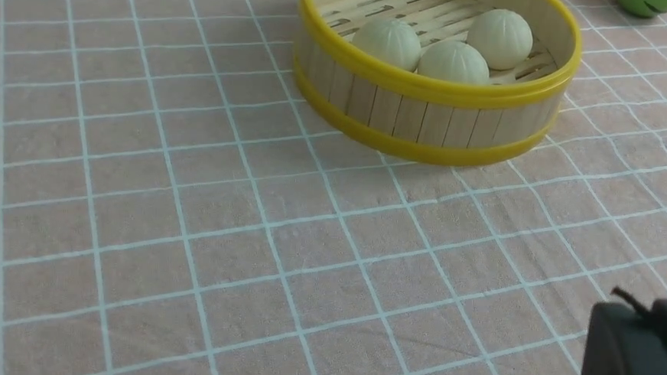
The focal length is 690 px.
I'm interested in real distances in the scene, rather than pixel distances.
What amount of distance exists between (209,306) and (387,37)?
0.235 m

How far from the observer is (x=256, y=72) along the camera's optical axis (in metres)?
0.562

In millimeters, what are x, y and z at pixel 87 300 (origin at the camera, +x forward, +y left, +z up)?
(383, 132, -61)

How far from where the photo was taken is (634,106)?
0.627 meters

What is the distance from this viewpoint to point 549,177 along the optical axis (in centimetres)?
52.8

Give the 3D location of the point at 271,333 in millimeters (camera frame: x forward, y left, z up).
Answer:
(386, 34, -81)

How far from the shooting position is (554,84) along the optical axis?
50.2 cm

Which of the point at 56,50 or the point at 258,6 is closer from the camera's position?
the point at 56,50

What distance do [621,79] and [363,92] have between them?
315 millimetres

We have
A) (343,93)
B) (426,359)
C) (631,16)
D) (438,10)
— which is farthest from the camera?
(631,16)

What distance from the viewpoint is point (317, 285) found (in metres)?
0.415

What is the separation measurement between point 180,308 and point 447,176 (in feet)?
0.719

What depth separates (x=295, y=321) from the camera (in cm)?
39.4

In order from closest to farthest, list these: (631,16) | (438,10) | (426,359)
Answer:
(426,359), (438,10), (631,16)

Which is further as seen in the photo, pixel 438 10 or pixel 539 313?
pixel 438 10

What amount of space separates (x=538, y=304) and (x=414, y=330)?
3.47 inches

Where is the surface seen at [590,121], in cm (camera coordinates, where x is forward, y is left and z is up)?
(59.6, -22.6, 5.8)

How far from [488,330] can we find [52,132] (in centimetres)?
31.1

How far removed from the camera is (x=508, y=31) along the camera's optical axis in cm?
53.4

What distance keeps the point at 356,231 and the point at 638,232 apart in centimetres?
21.3

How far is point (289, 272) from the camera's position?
1.375 feet

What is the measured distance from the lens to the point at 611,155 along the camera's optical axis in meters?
0.562

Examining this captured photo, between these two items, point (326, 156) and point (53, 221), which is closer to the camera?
point (53, 221)
